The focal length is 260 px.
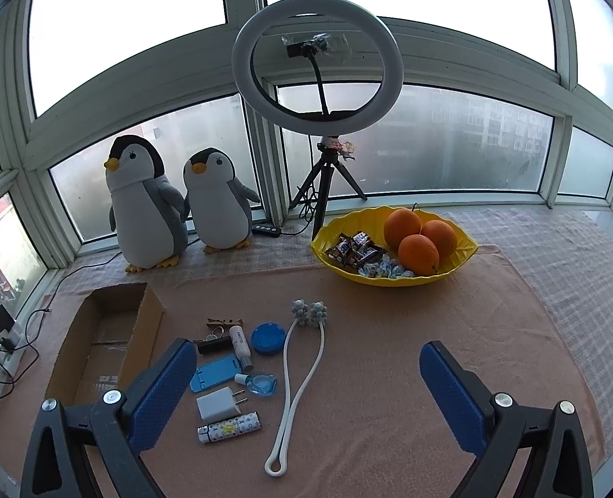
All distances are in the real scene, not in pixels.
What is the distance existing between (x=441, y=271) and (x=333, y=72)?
0.414 m

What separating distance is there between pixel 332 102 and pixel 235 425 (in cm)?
58.7

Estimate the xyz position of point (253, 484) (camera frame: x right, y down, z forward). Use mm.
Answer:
(-59, 256, 201)

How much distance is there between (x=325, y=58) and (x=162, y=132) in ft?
1.252

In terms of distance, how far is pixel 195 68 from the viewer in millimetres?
380

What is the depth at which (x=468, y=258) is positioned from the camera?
0.407m

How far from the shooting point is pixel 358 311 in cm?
39.4

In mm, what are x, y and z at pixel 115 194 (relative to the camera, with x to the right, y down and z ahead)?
(-402, -121, 447)

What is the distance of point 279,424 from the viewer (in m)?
0.263

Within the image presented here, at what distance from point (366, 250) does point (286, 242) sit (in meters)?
0.174

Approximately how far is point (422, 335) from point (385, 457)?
183 mm

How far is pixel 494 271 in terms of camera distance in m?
0.424

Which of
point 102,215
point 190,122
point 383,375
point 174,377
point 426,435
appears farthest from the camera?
point 102,215

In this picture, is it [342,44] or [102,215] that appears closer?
[342,44]

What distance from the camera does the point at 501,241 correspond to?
0.499 m

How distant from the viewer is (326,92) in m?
0.484

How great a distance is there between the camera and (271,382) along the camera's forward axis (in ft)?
0.985

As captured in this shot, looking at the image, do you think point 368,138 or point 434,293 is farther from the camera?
point 368,138

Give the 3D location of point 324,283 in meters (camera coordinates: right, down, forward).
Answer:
(0.031, 0.059, 0.448)

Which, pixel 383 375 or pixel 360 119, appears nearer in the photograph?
pixel 383 375

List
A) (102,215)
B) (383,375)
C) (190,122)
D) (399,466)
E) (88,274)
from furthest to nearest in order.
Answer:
(102,215), (88,274), (190,122), (383,375), (399,466)

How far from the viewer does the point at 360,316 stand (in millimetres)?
385

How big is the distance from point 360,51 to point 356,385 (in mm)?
538
